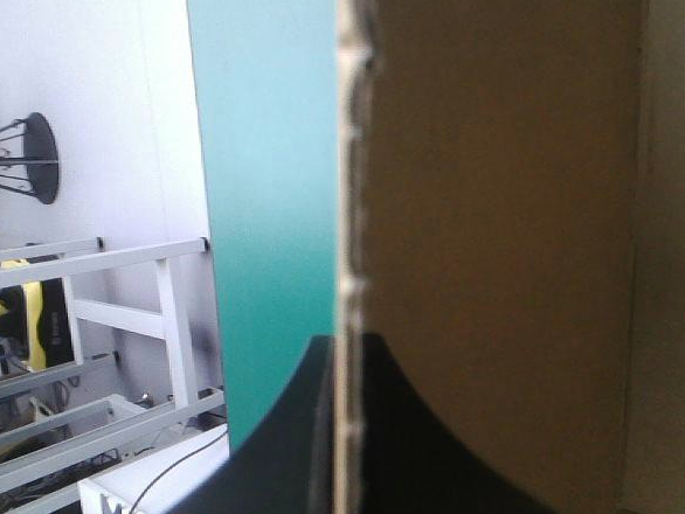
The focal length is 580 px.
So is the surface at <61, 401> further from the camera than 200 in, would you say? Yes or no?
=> no
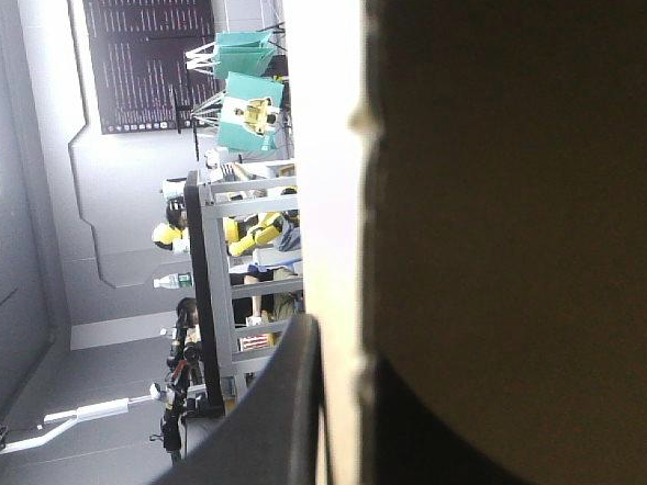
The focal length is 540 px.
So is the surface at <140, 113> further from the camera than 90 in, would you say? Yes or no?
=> yes
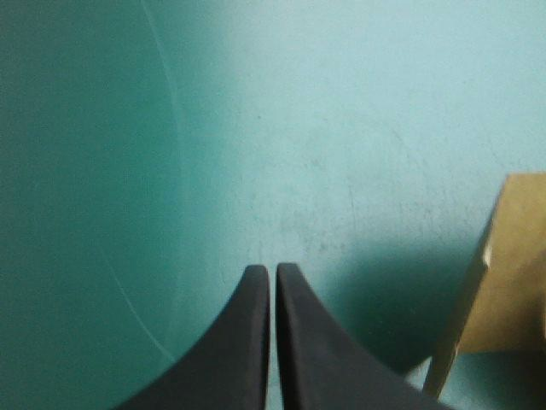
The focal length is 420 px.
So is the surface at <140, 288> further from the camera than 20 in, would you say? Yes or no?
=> no
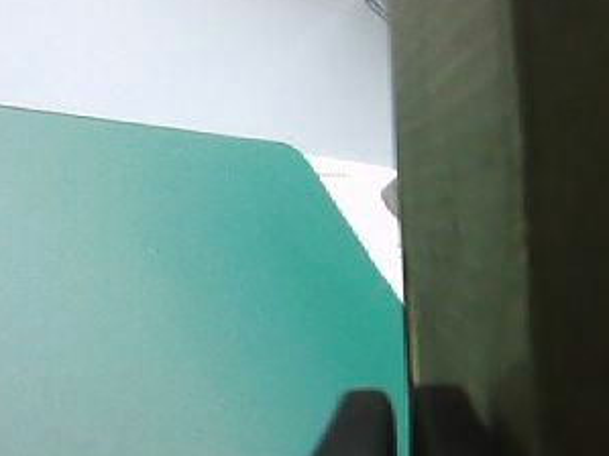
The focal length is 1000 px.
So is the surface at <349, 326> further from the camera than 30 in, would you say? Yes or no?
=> yes
